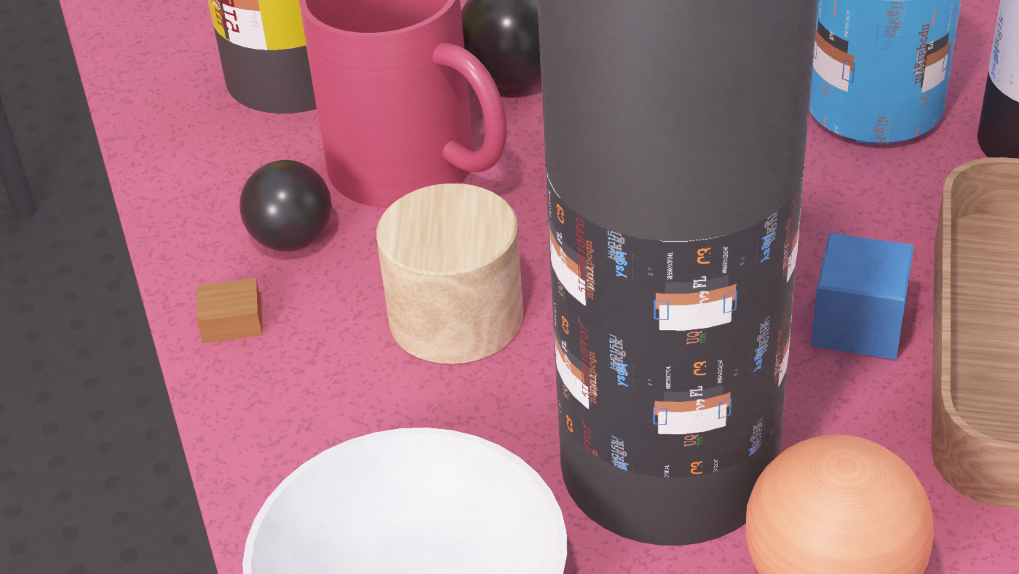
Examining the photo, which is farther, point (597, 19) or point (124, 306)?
point (124, 306)

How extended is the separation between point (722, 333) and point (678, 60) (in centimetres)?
11.5

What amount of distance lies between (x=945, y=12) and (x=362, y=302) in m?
0.302

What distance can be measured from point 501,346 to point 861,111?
0.722ft

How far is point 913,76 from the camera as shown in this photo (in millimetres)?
772

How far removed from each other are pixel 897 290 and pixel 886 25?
0.146 meters

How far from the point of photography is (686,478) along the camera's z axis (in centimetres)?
60.2

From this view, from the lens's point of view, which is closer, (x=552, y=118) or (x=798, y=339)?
(x=552, y=118)

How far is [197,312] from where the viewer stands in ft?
2.367

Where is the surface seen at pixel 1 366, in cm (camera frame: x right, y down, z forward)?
(-55.3, 8.7, 177.2)

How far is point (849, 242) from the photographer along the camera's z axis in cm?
69.8

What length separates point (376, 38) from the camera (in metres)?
0.724

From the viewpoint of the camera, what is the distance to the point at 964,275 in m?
0.728

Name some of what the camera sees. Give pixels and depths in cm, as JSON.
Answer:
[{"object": "block", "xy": [228, 310], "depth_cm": 72.1}]

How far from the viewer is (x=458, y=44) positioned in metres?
0.758

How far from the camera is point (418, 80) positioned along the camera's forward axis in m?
0.744

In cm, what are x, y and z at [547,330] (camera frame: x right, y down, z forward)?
(1.7, 1.9, 72.1)

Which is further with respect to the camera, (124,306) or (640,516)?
(124,306)
